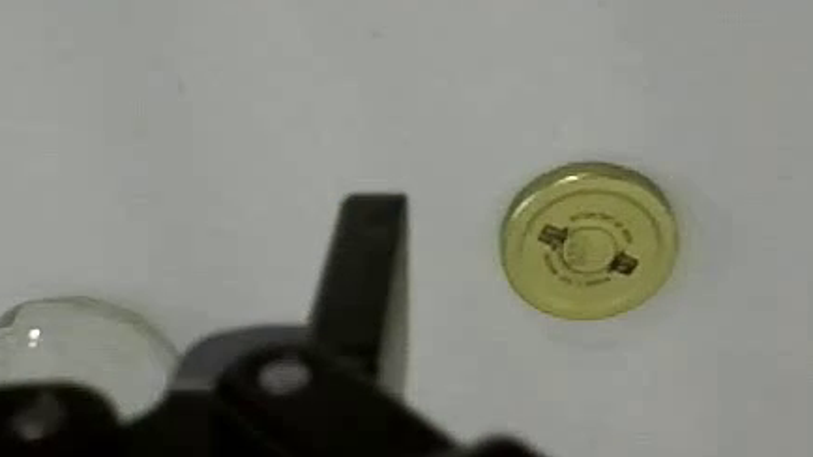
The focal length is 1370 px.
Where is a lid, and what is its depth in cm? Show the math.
Position in the image: (587, 240)
Edge pixels: (501, 241), (679, 241)
Span in the image = 679 − 501 = 178 px
Physical span ≈ 6.8 cm
Distance from the camera = focal length × physical span ÷ span in the image = 1370 × 6.8 ÷ 178 = 52.3 cm
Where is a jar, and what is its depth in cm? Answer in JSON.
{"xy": [72, 341], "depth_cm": 51.5}
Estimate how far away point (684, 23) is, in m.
0.484
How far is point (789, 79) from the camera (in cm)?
49.9
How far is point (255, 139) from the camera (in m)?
0.493
